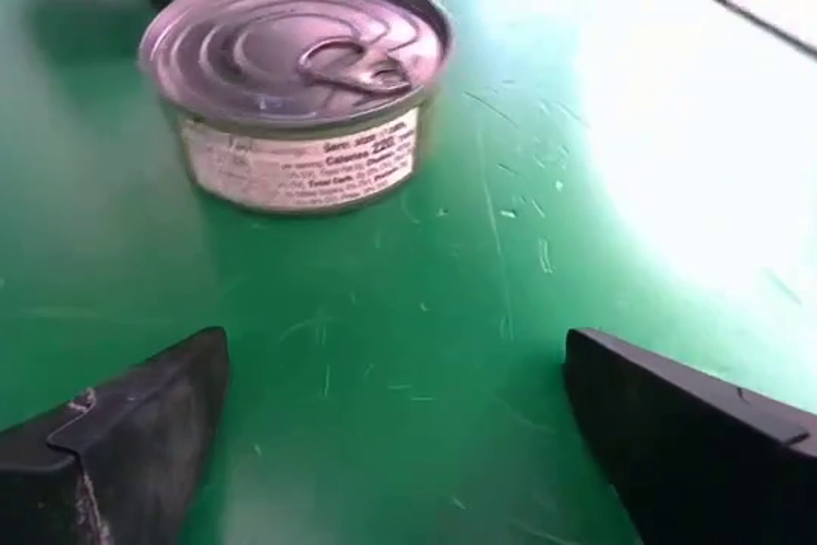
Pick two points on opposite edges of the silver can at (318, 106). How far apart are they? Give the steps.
Real size ≈ 6.3 cm
Edges: (168, 106), (428, 106)
Size in pixels = 428 - 168 = 260 px
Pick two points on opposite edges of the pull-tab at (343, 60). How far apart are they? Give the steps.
Real size ≈ 2.7 cm
Edges: (305, 52), (408, 75)
Size in pixels = sqrt((408 - 305)^2 + (75 - 52)^2) = 106 px
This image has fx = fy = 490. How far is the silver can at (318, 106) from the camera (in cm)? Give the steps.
Depth = focal length * real size / size in pixels = 490 * 6.3 / 260 = 11.9 cm
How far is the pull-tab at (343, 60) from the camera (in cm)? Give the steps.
Depth = focal length * real size / size in pixels = 490 * 2.7 / 106 = 12.5 cm
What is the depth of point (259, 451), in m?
0.095
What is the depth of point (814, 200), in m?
0.135
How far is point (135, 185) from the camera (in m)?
0.139
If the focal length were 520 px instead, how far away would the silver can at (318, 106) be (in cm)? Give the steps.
Depth = focal length * real size / size in pixels = 520 * 6.3 / 260 = 12.6 cm
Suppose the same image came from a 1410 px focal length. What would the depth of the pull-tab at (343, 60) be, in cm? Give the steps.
Depth = focal length * real size / size in pixels = 1410 * 2.7 / 106 = 35.9 cm
